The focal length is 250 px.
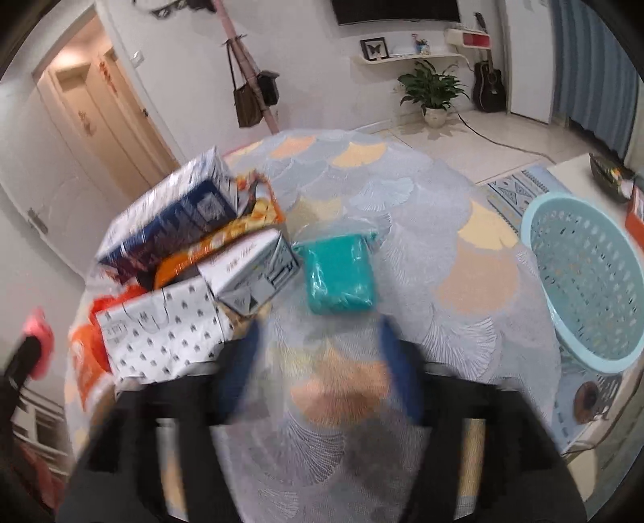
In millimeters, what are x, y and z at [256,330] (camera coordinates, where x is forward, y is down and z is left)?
(100, 29, 28)

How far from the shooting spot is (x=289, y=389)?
0.427 ft

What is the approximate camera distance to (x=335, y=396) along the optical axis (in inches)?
4.77

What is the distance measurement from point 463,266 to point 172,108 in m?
1.771

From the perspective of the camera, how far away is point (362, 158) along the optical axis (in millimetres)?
230

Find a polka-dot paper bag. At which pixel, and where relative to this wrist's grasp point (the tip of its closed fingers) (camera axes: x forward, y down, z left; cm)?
[160,329], offset (-0.8, 0.4, 9.7)

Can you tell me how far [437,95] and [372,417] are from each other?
189.8cm

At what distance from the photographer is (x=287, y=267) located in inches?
6.67

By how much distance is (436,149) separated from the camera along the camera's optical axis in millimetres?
1404

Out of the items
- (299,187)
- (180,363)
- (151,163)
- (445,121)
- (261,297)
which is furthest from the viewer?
(151,163)

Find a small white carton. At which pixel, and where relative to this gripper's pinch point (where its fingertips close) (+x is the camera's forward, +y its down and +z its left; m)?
(253, 274), offset (0.021, -0.029, 0.044)

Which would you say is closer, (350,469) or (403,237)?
(350,469)

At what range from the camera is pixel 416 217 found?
0.562 ft

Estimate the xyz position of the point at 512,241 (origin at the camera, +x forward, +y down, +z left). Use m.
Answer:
(0.136, -0.014, -0.133)

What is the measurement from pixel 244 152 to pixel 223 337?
27.8cm

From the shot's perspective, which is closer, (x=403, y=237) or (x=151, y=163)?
(x=403, y=237)

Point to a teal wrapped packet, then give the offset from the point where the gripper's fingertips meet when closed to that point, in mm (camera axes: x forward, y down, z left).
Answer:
(340, 277), offset (2, -28, -9)

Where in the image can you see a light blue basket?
[583,281]

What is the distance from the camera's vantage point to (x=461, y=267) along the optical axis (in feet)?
0.460

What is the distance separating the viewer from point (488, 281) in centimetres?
12.9

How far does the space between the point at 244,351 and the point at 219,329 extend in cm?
5.9
